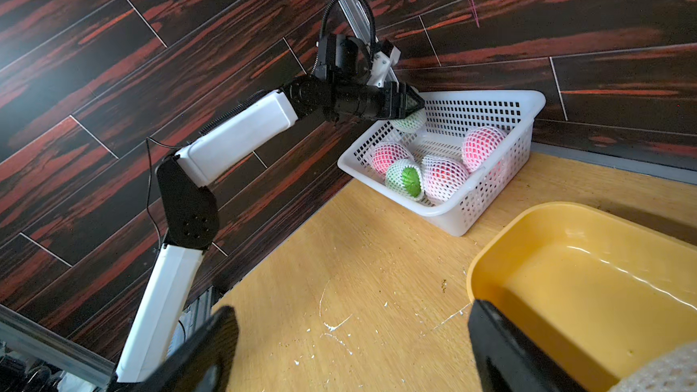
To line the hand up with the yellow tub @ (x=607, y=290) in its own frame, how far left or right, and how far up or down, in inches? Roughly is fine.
It's 11 inches to the right and 6 inches down.

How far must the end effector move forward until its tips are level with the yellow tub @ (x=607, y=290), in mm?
135 millimetres ahead.

